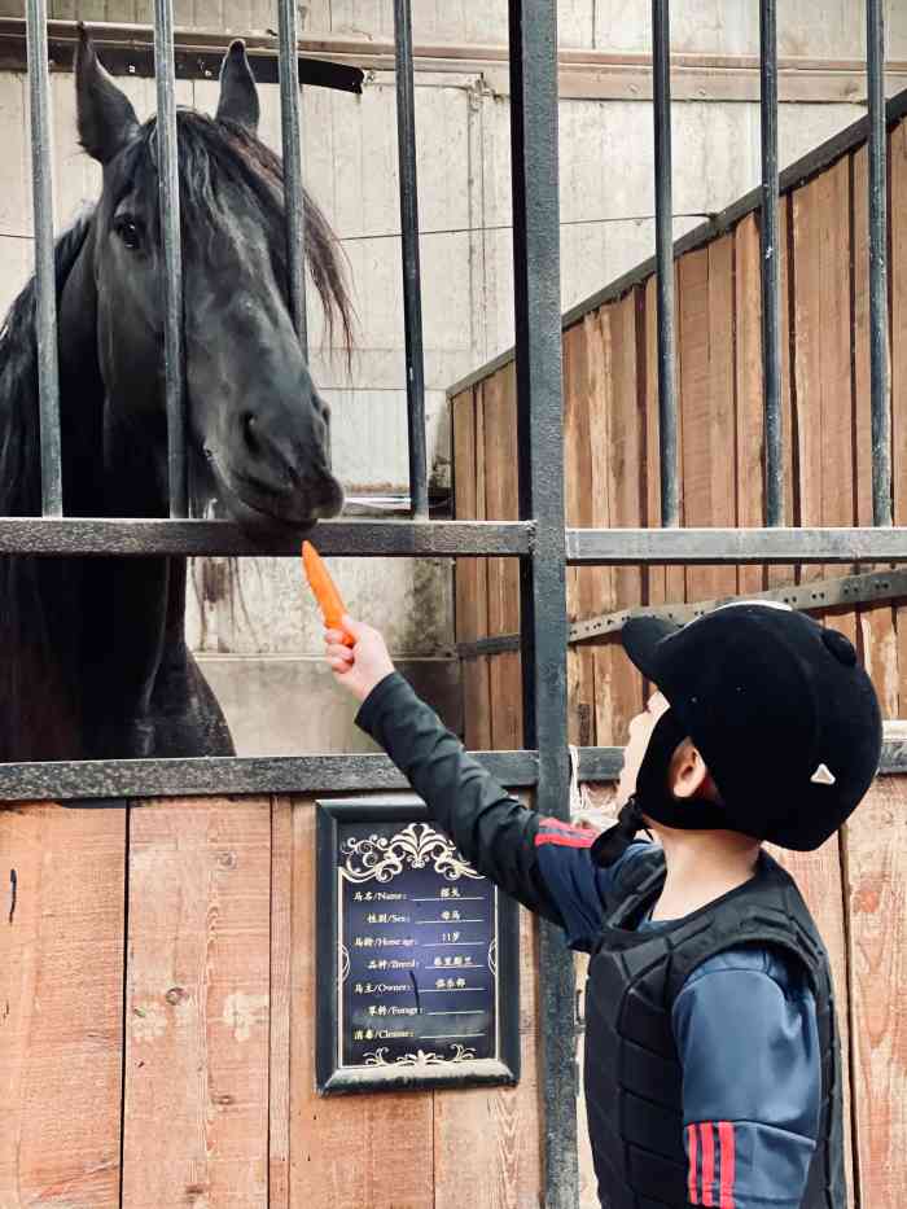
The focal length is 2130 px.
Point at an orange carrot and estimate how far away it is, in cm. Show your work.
Pixel: (324, 590)
Endpoints: (303, 542), (347, 645)
Size in pixels = sqrt((347 - 303)**2 + (645 - 542)**2) = 112 px
True size ~ 12.6 cm
Depth = focal length * true size / size in pixels = 2130 * 12.6 / 112 = 239.6 cm
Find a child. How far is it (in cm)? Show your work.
Pixel: (683, 897)
Endpoints: (631, 622), (750, 1208)
Size in pixels = sqrt((750 - 631)**2 + (1208 - 622)**2) = 598 px
True size ~ 58.9 cm
Depth = focal length * true size / size in pixels = 2130 * 58.9 / 598 = 209.8 cm
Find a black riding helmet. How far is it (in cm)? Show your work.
Pixel: (756, 726)
Endpoints: (626, 651), (877, 765)
Size in pixels = sqrt((877 - 626)**2 + (765 - 651)**2) = 276 px
True size ~ 26.9 cm
Depth = focal length * true size / size in pixels = 2130 * 26.9 / 276 = 207.6 cm
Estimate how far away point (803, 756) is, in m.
2.058
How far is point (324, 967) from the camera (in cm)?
260.2
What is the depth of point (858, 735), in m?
2.070
